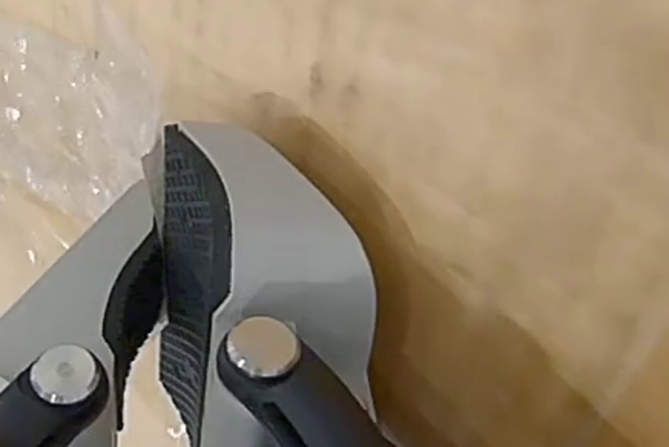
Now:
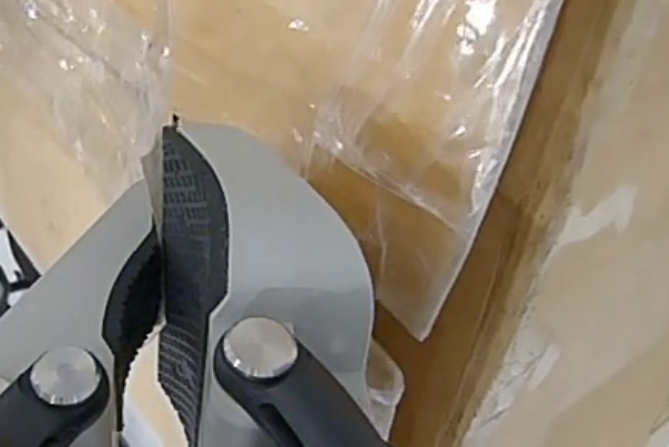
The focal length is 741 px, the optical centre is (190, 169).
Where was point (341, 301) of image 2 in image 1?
moved
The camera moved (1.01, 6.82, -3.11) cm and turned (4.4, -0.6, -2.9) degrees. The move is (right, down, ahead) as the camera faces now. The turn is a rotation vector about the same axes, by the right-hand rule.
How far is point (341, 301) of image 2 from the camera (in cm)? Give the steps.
Match in image 1: it moved, so can't triangulate
Depth by eye: about 9.4 cm
